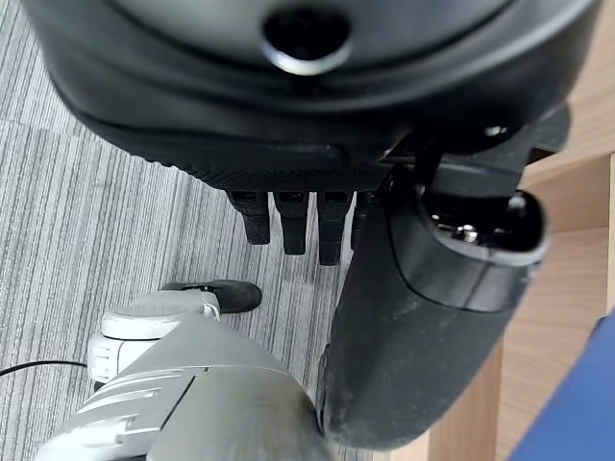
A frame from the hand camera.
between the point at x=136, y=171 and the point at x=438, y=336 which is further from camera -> point at x=136, y=171
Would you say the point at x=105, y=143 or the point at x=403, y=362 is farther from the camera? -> point at x=105, y=143
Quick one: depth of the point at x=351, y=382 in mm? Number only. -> 76
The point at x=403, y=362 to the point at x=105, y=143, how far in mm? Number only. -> 670
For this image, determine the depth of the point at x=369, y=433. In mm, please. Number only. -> 82
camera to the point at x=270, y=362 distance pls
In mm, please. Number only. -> 163
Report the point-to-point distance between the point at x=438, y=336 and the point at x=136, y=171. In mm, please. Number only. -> 644
